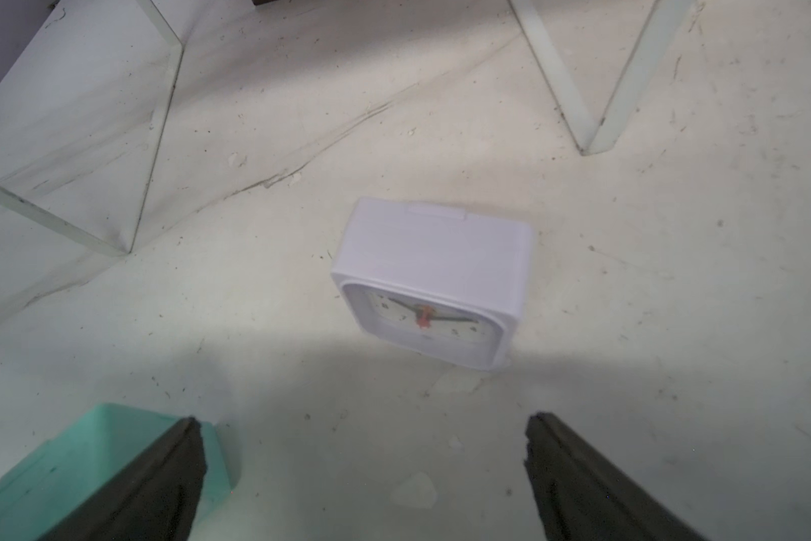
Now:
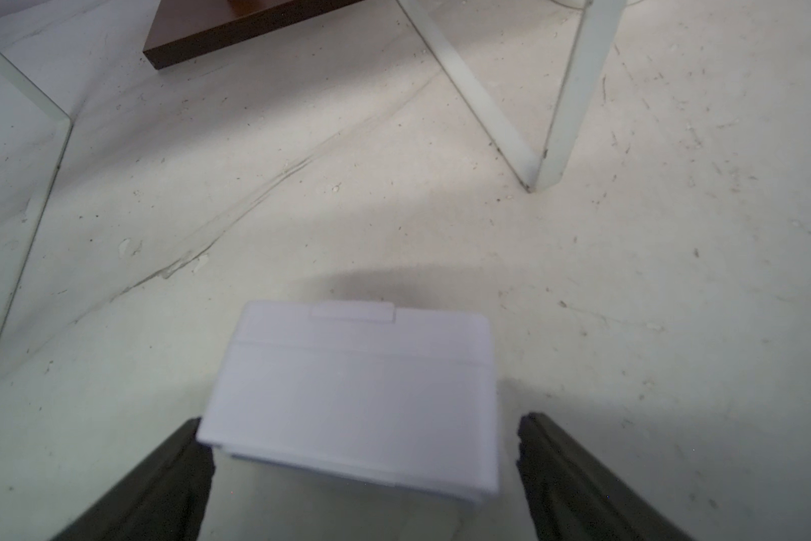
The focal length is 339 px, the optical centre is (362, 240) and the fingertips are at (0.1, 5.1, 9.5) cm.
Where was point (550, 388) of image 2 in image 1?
[567, 306]
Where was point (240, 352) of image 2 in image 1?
[356, 227]
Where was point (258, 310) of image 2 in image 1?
[368, 204]
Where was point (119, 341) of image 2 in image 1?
[232, 229]
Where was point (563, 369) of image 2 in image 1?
[581, 295]
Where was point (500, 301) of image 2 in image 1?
[539, 239]
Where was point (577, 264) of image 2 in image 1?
[611, 219]
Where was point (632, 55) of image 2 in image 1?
[714, 37]
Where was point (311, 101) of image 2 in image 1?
[395, 50]
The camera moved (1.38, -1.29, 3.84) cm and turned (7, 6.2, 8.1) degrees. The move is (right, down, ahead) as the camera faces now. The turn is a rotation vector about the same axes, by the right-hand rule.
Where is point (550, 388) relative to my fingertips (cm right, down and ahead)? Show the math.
In image 1: (567, 306)
Lens distortion: small
With the camera's turn undone = (567, 306) rotated by (-7, -6.2, -8.1) degrees = (534, 318)
Shift in y = 318 - 388 = -70 px
Pixels from centre = 318 - 240 = 78 px
Depth = (focal length * move down - pixels from centre * move ahead) / shift = (339 * (-1.29) - 78 * 3.84) / (-70) = (-437.31 - 299.52) / (-70) = -736.83 / (-70) = 10.5 cm
Right of the camera ≈ 5.8 cm
Down from the camera ≈ 4.3 cm
Offset = (right, down, depth) - fingertips = (5.8, 4.3, 10.5) - (0.1, 5.1, 9.5) = (5.7, -0.8, 1.0) cm
Between the fingers? no
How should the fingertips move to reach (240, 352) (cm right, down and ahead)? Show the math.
In image 1: (356, 227)
Lens distortion: small, but non-square pixels can throw off triangulation
Depth by eye ≈ 7.8 cm
Right of the camera ≈ -2.8 cm
Down from the camera ≈ 2.4 cm
Offset = (right, down, depth) - fingertips = (-2.8, 2.4, 7.8) - (0.1, 5.1, 9.5) = (-2.9, -2.7, -1.7) cm
Between the fingers? no
